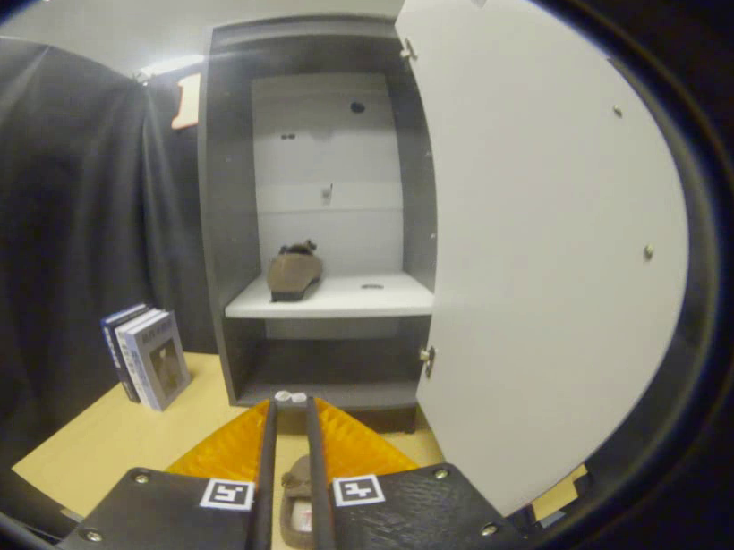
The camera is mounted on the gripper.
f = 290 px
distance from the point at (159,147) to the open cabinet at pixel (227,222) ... 0.63 m
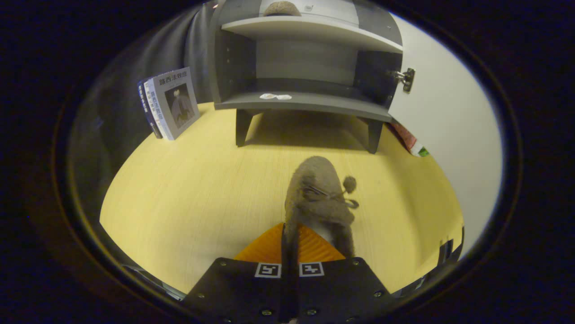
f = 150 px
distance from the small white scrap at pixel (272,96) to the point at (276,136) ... 0.13 m
